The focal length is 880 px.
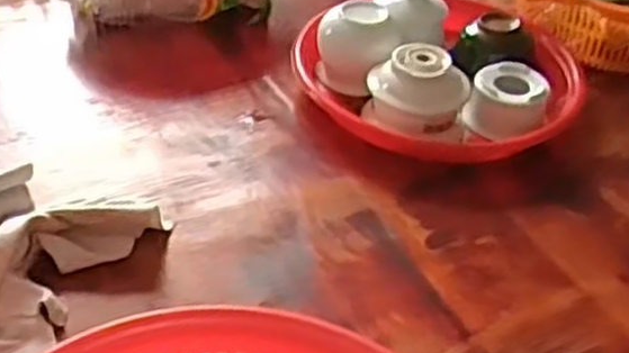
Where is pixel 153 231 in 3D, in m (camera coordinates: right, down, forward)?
(-0.114, 0.039, 0.625)

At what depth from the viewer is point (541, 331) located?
1.890ft

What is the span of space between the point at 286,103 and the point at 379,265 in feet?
0.687

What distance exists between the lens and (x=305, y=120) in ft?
2.429

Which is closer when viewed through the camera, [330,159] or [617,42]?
[330,159]

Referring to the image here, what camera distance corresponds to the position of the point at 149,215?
60.6 cm

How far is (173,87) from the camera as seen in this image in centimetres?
77.4

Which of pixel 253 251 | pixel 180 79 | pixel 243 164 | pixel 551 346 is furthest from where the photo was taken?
pixel 180 79

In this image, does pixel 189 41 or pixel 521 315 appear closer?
pixel 521 315

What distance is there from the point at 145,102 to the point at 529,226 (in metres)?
0.334

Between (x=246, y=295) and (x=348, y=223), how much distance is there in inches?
3.88

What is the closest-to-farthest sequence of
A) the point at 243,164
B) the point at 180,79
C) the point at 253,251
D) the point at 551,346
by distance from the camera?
1. the point at 551,346
2. the point at 253,251
3. the point at 243,164
4. the point at 180,79

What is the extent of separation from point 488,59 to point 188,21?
11.58 inches

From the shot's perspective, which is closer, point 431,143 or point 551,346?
point 551,346

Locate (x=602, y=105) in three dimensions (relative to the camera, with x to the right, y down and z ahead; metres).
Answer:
(0.262, -0.065, 0.802)

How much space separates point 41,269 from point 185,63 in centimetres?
28.6

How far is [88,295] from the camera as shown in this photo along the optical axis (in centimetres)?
59.1

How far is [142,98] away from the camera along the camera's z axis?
754mm

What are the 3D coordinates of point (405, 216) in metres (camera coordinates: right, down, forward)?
(0.068, 0.030, 0.656)

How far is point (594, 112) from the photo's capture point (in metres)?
0.793

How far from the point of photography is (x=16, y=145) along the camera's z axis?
68.6 centimetres

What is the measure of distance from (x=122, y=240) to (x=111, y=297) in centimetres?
4.3

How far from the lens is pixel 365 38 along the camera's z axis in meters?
0.756
